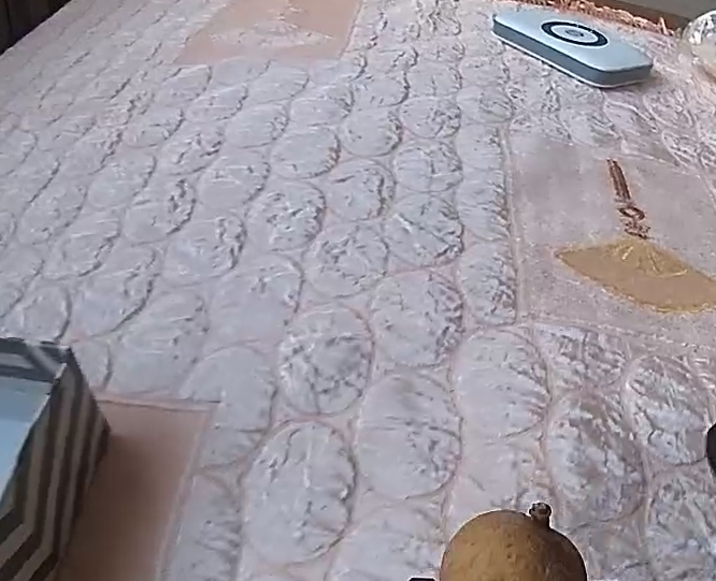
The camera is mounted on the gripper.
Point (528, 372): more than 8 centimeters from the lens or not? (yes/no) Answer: Yes.
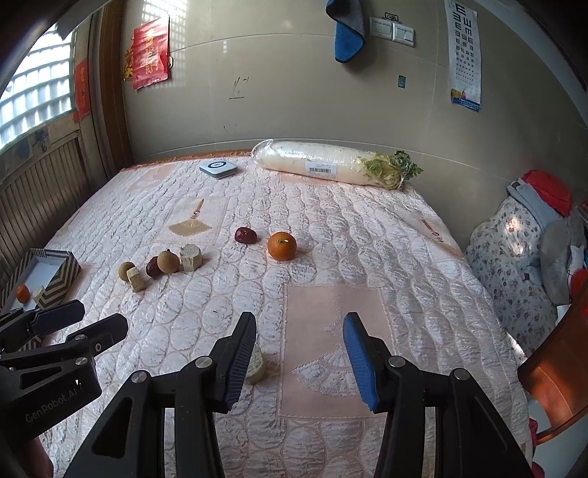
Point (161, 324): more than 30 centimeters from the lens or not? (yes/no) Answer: No.
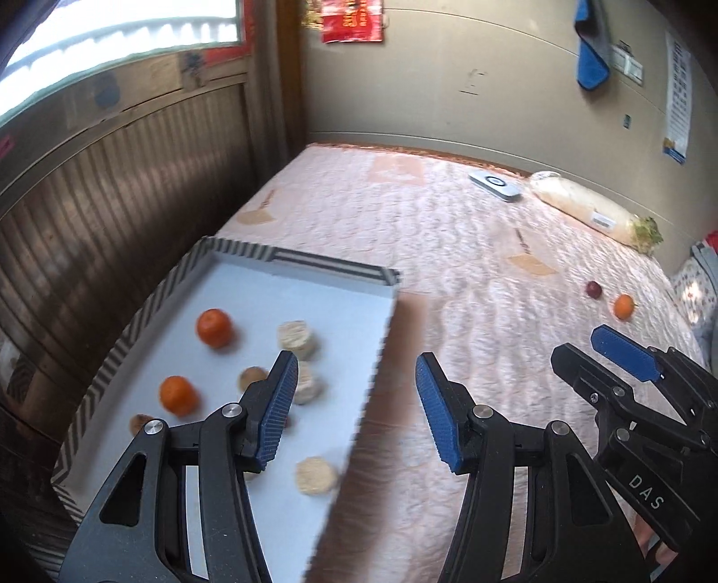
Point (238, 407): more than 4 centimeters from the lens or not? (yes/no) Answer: Yes.
